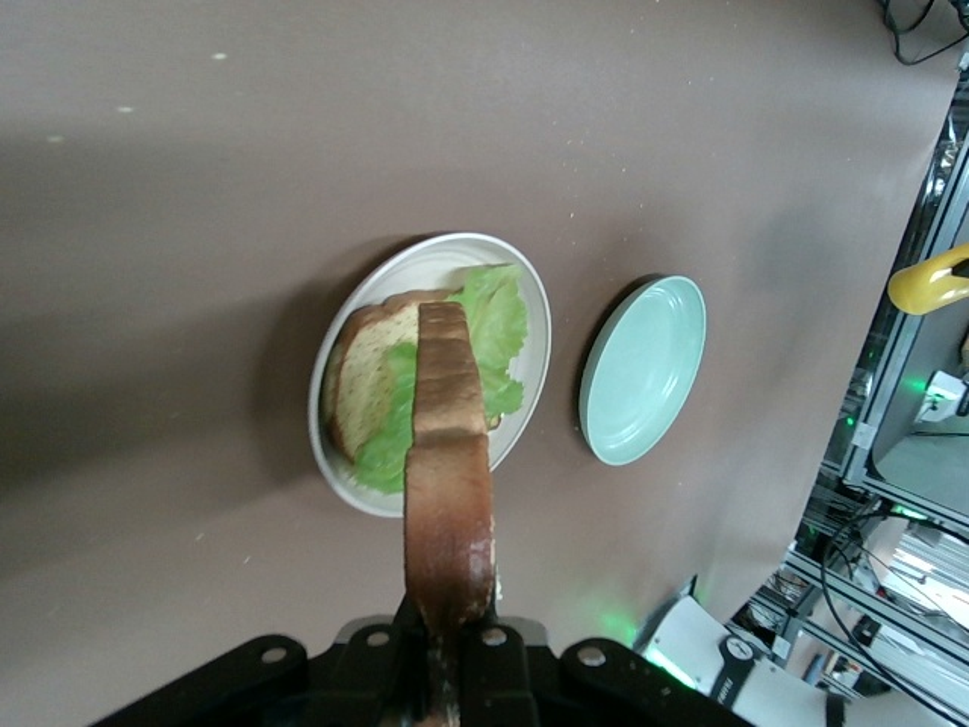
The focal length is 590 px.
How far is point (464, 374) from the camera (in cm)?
16.7
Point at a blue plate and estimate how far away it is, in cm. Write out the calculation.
Pixel: (647, 349)
Edge pixels: (598, 455), (686, 279)
Size in pixels = √((686 − 598)² + (455 − 279)²) = 197 px
True size ≈ 19.9 cm
Depth = focal length × true size ÷ size in pixels = 590 × 19.9 ÷ 197 = 59.6 cm
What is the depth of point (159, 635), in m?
0.34
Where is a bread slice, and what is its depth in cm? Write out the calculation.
Pixel: (358, 379)
Edge pixels: (331, 435), (404, 294)
Size in pixels = √((404 − 331)² + (435 − 294)²) = 159 px
True size ≈ 9.7 cm
Depth = focal length × true size ÷ size in pixels = 590 × 9.7 ÷ 159 = 36.0 cm
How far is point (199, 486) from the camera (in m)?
0.33
